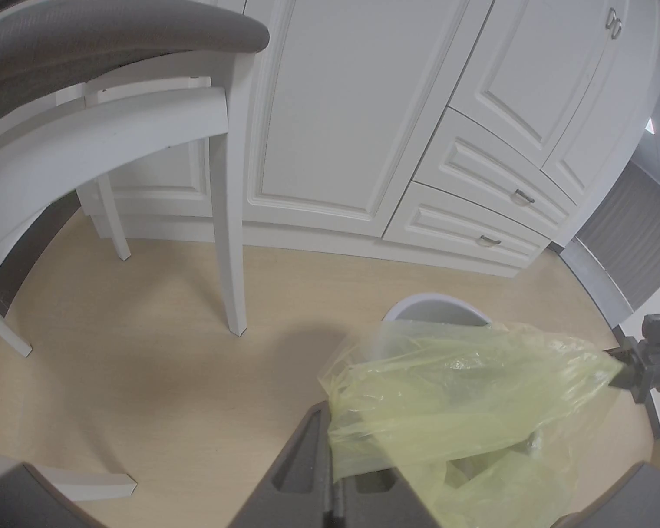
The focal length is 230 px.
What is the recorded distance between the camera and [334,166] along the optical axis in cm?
46.3

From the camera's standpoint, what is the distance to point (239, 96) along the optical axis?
0.526ft

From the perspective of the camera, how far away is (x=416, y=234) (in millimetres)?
626

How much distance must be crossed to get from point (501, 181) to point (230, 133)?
2.154 ft

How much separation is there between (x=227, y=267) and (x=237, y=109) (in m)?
0.187

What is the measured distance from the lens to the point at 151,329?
0.351 m

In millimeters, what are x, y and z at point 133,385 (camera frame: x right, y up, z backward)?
(-335, -194, -269)

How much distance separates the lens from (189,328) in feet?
1.240

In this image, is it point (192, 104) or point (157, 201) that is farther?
point (157, 201)

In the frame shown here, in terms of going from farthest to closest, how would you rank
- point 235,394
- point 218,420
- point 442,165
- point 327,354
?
1. point 442,165
2. point 327,354
3. point 235,394
4. point 218,420

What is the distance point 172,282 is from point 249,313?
19.6 cm

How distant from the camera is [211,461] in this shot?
9.11 inches

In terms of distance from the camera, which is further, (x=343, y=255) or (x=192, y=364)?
(x=343, y=255)

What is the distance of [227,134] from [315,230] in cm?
41.6

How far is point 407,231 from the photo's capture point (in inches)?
24.19

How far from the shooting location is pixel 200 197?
457 mm

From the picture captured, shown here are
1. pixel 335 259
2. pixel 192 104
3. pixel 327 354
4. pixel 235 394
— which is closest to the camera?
pixel 192 104

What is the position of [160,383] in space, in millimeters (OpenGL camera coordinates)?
(-288, -192, -290)

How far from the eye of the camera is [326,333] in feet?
1.489

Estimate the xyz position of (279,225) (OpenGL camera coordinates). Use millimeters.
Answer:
(-125, 98, -554)

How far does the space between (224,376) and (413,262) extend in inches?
24.98

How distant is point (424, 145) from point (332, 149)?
199 millimetres

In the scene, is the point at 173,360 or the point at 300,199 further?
the point at 300,199
